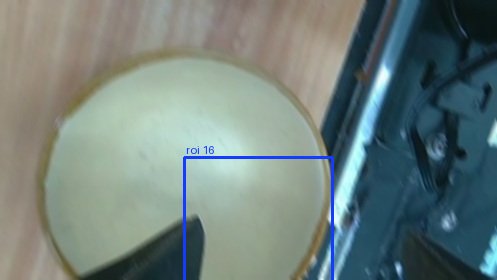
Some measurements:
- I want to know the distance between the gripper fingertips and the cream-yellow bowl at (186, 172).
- 6.3 centimeters
